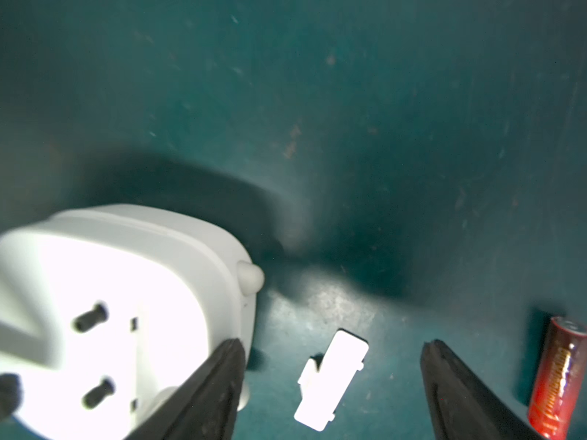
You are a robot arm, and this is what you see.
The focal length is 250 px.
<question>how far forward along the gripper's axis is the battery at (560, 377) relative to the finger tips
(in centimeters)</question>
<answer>0.6 cm</answer>
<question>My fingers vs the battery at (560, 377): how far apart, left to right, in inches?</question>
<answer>3.8 in to the right</answer>
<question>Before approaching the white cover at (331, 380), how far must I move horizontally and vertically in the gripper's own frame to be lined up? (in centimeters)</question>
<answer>0.1 cm to the left, 4.4 cm down</answer>
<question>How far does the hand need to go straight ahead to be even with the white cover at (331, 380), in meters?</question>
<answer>0.019 m</answer>
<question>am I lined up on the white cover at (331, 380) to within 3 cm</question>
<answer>no</answer>
